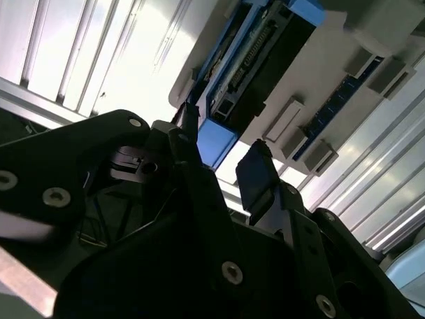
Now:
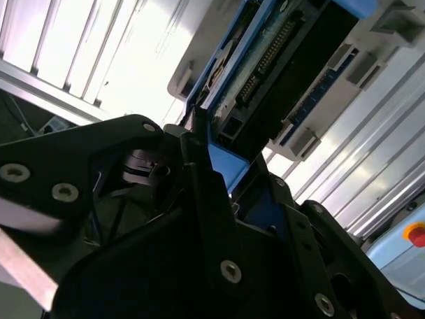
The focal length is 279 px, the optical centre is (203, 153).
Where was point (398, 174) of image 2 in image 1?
[424, 186]
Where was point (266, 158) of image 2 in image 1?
[278, 169]
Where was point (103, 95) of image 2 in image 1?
[99, 106]
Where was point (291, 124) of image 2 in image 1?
[306, 137]
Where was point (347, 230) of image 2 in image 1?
[366, 244]
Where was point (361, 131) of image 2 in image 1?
[383, 141]
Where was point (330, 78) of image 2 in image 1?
[351, 87]
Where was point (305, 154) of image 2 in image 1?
[320, 169]
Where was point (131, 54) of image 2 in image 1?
[128, 63]
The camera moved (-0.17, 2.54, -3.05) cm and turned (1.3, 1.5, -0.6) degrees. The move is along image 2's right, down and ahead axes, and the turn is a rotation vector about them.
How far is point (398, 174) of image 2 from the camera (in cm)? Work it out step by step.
Match in image 1: (424, 186)
Lens distortion: small
With the camera's turn undone = (424, 186) rotated by (-1.3, -1.5, 0.6) degrees = (413, 194)
Shift in y = 194 − 174 = 20 px
Pixels from centre = 194 − 153 = 41 px
Depth = (focal length × move down − pixels from centre × move ahead) / shift = (279 × 2.54 − 41 × (-3.05)) / 20 = (708.66 − (-125.05)) / 20 = 833.71 / 20 = 41.7 cm
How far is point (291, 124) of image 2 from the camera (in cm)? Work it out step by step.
Match in image 1: (306, 137)
Lens distortion: small
With the camera's turn undone = (306, 137) rotated by (-1.3, -1.5, 0.6) degrees = (298, 144)
Shift in y = 144 − 124 = 20 px
Pixels from centre = 144 − 153 = -9 px
Depth = (focal length × move down − pixels from centre × move ahead) / shift = (279 × 2.54 − (-9) × (-3.05)) / 20 = (708.66 − 27.45) / 20 = 681.21 / 20 = 34.1 cm
